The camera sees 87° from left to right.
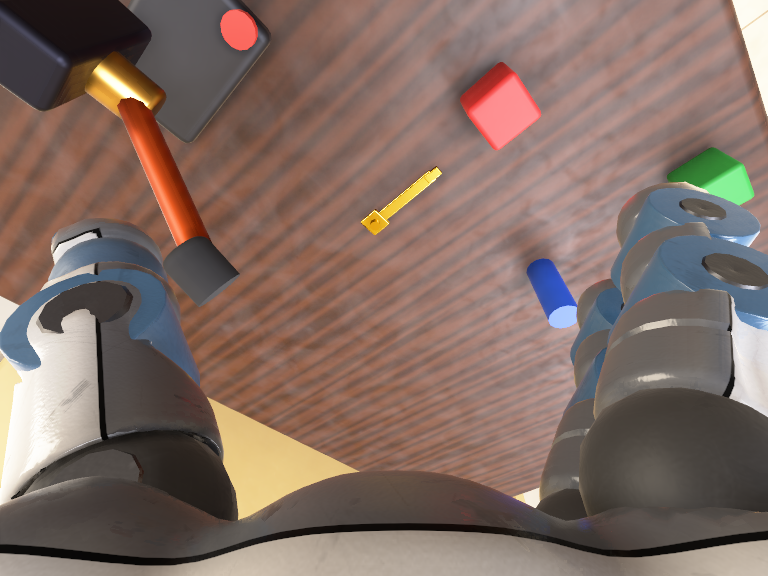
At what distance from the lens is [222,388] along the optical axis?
0.68 m

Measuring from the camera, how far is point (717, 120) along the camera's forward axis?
0.41m

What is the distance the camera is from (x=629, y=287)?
3.32 inches

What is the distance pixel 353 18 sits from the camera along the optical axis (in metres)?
0.35

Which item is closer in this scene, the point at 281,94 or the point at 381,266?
the point at 281,94

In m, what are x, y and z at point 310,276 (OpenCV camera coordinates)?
(-0.097, -0.015, 0.532)

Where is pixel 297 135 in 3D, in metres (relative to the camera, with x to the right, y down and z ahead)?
(-0.089, -0.157, 0.415)

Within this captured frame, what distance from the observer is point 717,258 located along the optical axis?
0.07 metres

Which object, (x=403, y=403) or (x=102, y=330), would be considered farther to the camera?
(x=403, y=403)

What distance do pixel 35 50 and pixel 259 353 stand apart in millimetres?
481

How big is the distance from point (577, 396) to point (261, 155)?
410mm

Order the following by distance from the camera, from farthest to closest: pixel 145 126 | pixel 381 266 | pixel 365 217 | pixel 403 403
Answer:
pixel 403 403 > pixel 381 266 > pixel 365 217 > pixel 145 126

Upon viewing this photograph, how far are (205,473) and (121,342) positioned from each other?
2.7cm

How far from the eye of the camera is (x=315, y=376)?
66.5 centimetres

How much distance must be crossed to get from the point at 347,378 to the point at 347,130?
40.4cm

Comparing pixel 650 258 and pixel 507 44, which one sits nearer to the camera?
pixel 650 258

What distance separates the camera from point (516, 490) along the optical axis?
940 mm

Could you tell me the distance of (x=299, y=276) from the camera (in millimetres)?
532

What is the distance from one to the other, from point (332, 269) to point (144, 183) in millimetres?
232

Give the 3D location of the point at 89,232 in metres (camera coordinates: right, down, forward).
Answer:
(-0.071, -0.013, 0.097)

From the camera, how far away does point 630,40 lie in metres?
0.36

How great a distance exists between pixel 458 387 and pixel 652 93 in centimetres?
48.4

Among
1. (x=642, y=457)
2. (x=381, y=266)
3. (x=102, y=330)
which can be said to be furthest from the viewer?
(x=381, y=266)
